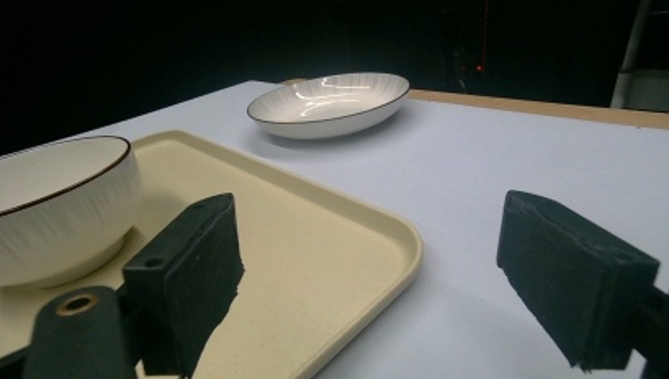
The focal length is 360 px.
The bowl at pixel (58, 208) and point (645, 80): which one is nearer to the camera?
The bowl at pixel (58, 208).
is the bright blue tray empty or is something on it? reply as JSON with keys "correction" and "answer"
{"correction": "the tray is beige, not bright blue", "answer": "not empty, there's a bowl on it"}
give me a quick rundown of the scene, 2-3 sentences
Two dark gripper fingers reach in over a white tabletop, with a dark background behind it. A beige tray on the left holds a deep white bowl with a dark rim. A shallow white dish with a similar rim sits on the table beyond the tray.
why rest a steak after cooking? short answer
Keeps more juice in the meat
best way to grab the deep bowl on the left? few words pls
Pinch its rim, gently
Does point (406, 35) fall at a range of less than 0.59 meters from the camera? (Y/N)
N.
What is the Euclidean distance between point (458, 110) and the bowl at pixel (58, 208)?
0.353 meters.
